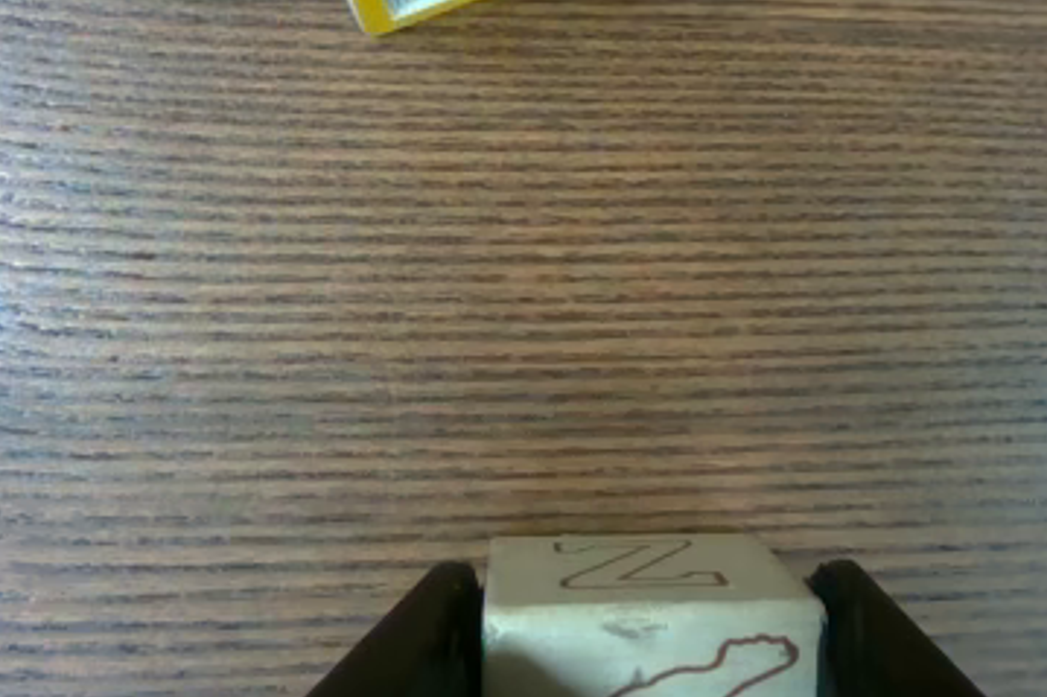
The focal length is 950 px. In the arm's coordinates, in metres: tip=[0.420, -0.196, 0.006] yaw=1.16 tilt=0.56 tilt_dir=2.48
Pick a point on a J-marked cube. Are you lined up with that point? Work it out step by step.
J-marked cube: at (645, 628)
Where the gripper would land: (643, 613)
Gap right in the image ≈ -0.002 m
Gap up in the image ≈ 0.002 m
Image right, in the arm's axes = (cos(yaw), sin(yaw)) = (cos(1.16), sin(1.16)) = (0.399, 0.917)
Image up, in the arm's axes = (-sin(yaw), cos(yaw)) = (-0.917, 0.399)
Move = gap right * image right + gap up * image up = -0.002 * (0.399, 0.917) + 0.002 * (-0.917, 0.399) = (-0.003, -0.001) m
Goal = tip + move = (0.420, -0.196) + (-0.003, -0.001) = (0.417, -0.197) m
Length of the move = sqrt((-0.003)^2 + (-0.001)^2) = 0.003 m
Lined up (within 0.02 m)? 0.003 < 0.02, so yes
